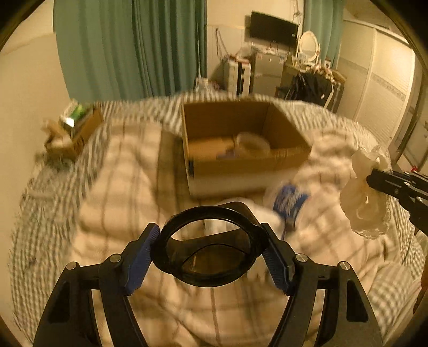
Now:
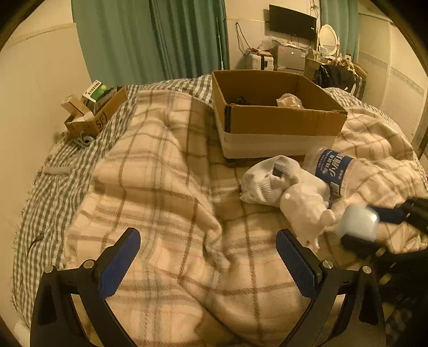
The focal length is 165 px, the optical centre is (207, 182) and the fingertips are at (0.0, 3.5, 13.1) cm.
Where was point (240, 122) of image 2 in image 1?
[202, 171]
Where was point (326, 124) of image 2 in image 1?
[288, 162]
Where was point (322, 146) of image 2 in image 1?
[283, 180]
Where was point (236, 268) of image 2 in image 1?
[200, 293]
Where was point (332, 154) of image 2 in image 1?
[290, 189]
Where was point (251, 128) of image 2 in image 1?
[212, 174]
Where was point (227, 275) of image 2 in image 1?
[194, 297]
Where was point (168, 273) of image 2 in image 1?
[149, 296]
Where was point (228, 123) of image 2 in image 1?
[192, 172]
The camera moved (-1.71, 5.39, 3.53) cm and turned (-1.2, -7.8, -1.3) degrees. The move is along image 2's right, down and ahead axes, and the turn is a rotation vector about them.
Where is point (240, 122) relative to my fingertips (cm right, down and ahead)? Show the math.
In image 1: (202, 171)
Lens distortion: too large to triangulate
Depth by eye ≈ 19.7 cm
Right of the camera ≈ 4.1 cm
Down from the camera ≈ -7.7 cm
From the fingertips = (right, down, depth) − fingertips = (4.1, -7.7, 19.7) − (0.0, 3.5, 13.1) = (4.1, -11.2, 6.6) cm
Between the fingers? no
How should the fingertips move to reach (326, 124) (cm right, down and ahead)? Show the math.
In image 1: (288, 162)
Lens distortion: too large to triangulate
Depth by eye ≈ 19.5 cm
Right of the camera ≈ 18.6 cm
Down from the camera ≈ -9.1 cm
From the fingertips = (right, down, depth) − fingertips = (18.6, -9.1, 19.5) − (0.0, 3.5, 13.1) = (18.6, -12.6, 6.4) cm
Between the fingers? no
